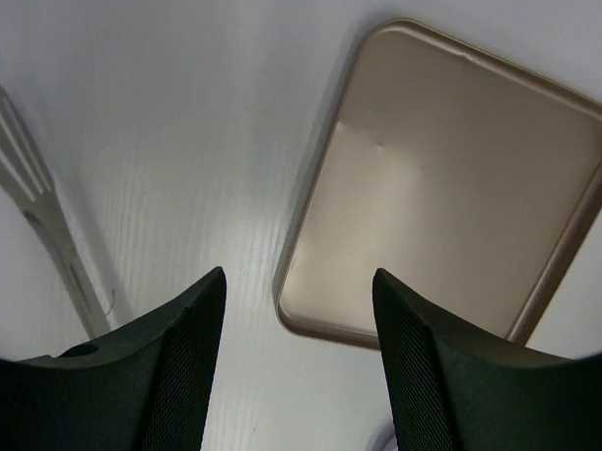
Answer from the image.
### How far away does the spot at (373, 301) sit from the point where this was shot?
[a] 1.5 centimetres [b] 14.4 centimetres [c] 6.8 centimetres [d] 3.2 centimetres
b

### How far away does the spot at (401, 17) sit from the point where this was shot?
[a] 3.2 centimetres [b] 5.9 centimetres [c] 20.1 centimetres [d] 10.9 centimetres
c

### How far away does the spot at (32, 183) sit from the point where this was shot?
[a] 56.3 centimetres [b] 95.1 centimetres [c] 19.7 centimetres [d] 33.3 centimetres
c

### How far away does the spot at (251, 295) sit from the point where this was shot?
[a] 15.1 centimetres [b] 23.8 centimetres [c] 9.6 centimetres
b

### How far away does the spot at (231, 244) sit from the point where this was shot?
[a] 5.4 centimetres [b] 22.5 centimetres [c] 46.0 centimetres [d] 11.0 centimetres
b

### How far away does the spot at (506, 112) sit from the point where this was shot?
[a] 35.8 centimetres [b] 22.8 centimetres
b

